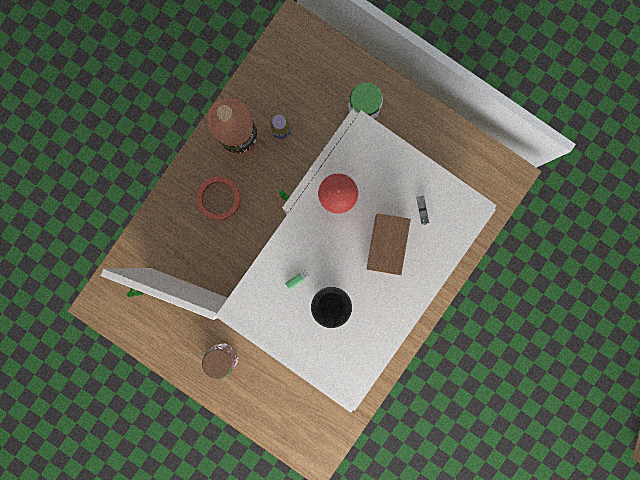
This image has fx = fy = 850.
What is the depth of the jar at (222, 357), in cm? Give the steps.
True span ≈ 8.0 cm
Opposite edges: (206, 374), (232, 348)
Apparent span = √((232 - 206)² + (374 - 348)²) = 37 px
Distance = focal length · true span / apparent span = 850 · 8.0 / 37 = 183.8 cm
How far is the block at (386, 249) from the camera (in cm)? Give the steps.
True span ≈ 9.8 cm
Opposite edges: (383, 272), (393, 216)
Apparent span = √((393 - 383)² + (272 - 216)²) = 57 px
Distance = focal length · true span / apparent span = 850 · 9.8 / 57 = 146.1 cm
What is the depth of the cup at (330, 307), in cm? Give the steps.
True span ≈ 6.9 cm
Opposite edges: (311, 307), (351, 307)
Apparent span = 351 - 311 = 40 px
Distance = focal length · true span / apparent span = 850 · 6.9 / 40 = 146.6 cm
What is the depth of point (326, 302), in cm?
151.3
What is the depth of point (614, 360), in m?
2.864
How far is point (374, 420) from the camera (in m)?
2.857
